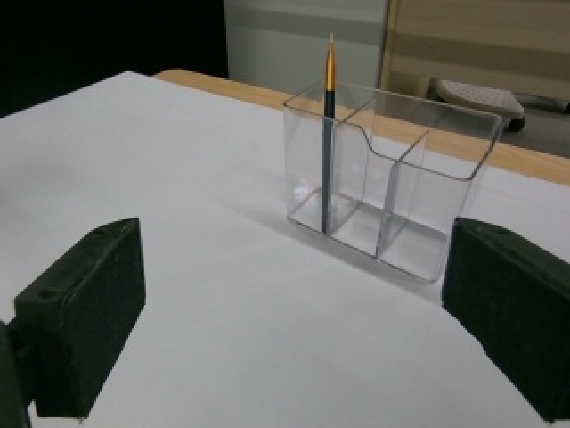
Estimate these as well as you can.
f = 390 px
Determine the distance from the surface at (431, 359) to the surface at (314, 395). In inches, please. A rough figure will do. Number only.
3

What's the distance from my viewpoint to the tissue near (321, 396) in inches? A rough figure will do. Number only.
not in frame

Give the depth of the surface at (467, 346) relative to the camera. In inches, please. A rough figure will do. Number only.
9

